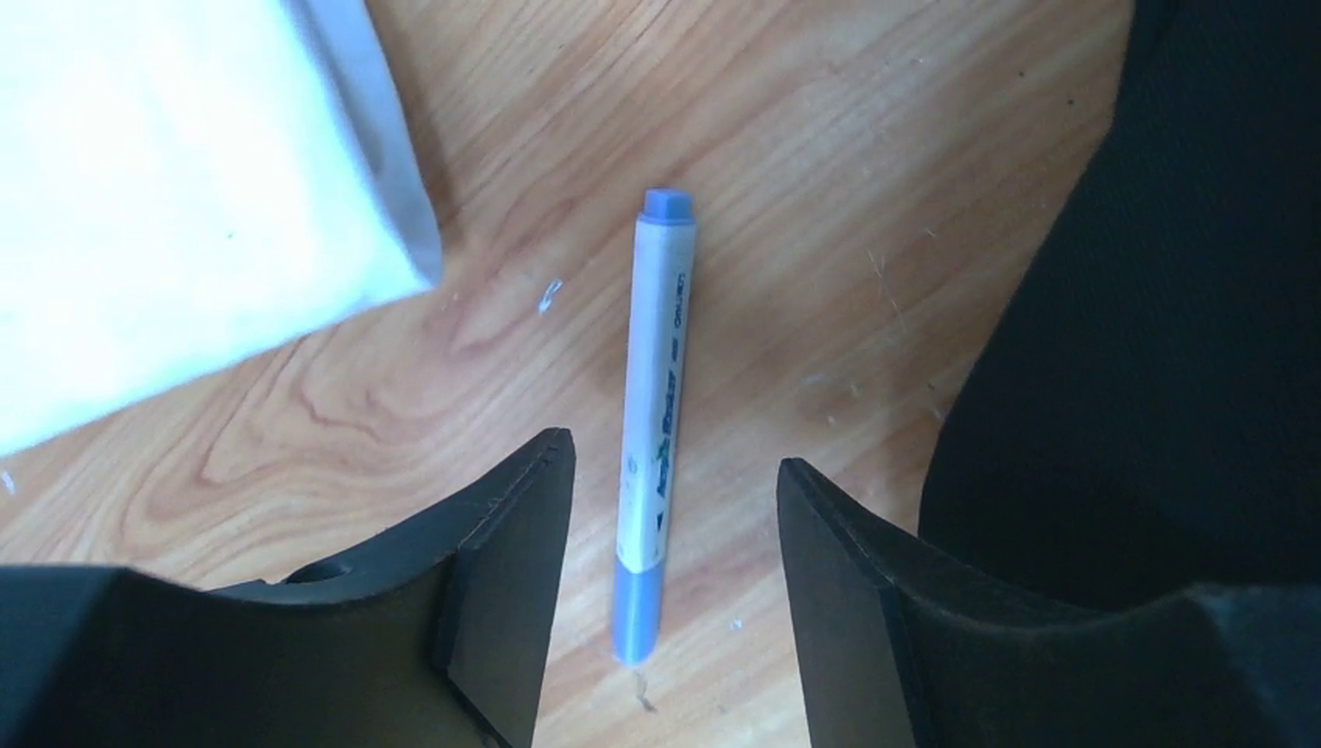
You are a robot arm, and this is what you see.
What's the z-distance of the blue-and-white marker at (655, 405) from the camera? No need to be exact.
about 6in
